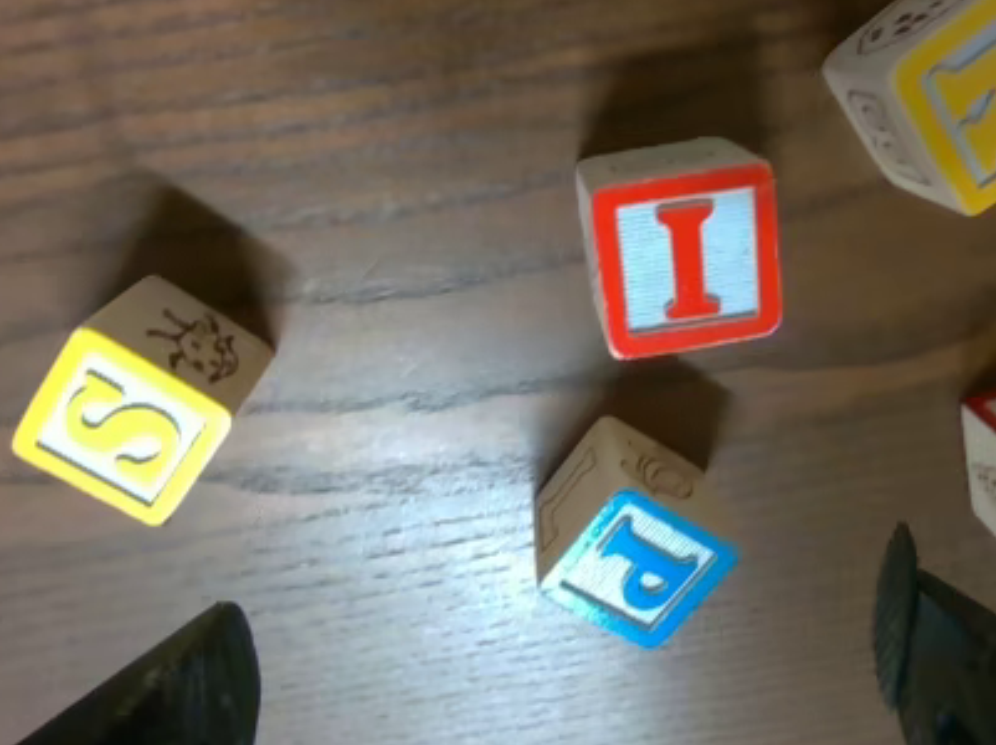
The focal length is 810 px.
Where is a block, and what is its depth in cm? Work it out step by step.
Location: (157, 368)
Endpoints: (84, 490), (197, 303)
Apparent span = sqrt((197 - 84)^2 + (490 - 303)^2) = 218 px
Physical span: about 4.0 cm
Depth = focal length * physical span / apparent span = 810 * 4.0 / 218 = 14.9 cm
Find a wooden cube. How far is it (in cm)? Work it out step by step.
Location: (676, 197)
Endpoints: (588, 262), (777, 230)
Apparent span = sqrt((777 - 588)^2 + (262 - 230)^2) = 192 px
Physical span: about 3.1 cm
Depth = focal length * physical span / apparent span = 810 * 3.1 / 192 = 13.1 cm
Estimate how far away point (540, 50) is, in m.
0.15
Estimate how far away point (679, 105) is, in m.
0.15
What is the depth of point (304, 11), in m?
0.14
